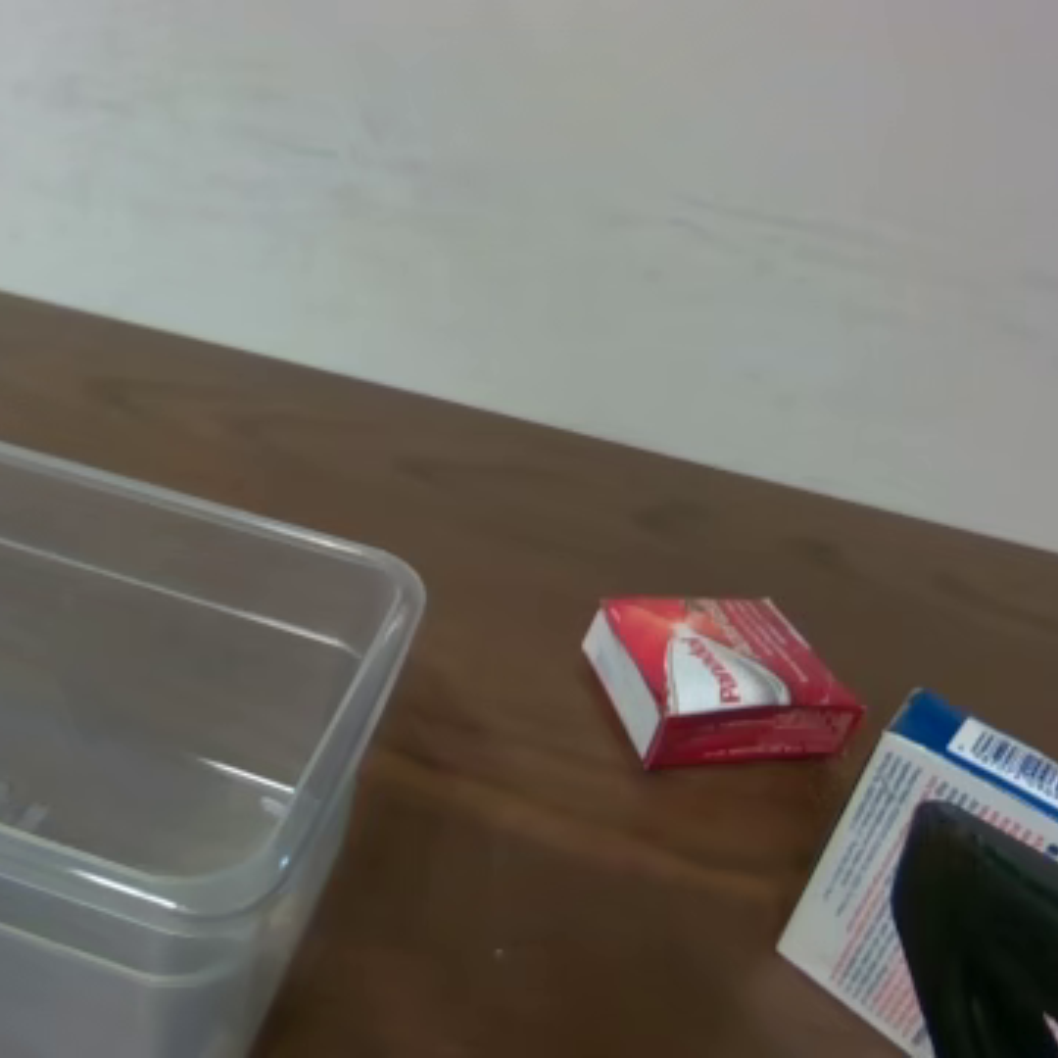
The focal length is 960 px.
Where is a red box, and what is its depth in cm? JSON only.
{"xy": [721, 689], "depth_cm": 35.0}
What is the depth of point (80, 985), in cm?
20.2
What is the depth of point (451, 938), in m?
0.285
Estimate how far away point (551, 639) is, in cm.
42.0
